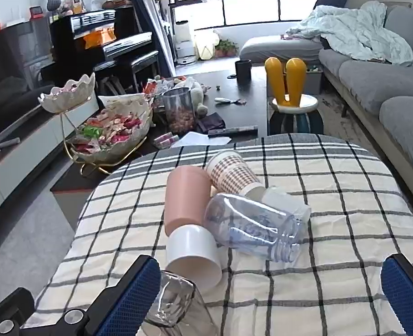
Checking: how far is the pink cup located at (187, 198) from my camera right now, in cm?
It's roughly 39.7 centimeters from the lens.
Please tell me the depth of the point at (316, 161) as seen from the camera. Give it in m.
Approximately 0.509 meters.
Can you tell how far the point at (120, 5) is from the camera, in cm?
That's 296.6 centimeters.
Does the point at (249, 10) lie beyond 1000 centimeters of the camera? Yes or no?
no
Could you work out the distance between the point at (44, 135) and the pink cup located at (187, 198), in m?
That's roughly 1.797 meters.
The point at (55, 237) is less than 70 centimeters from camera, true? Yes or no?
no
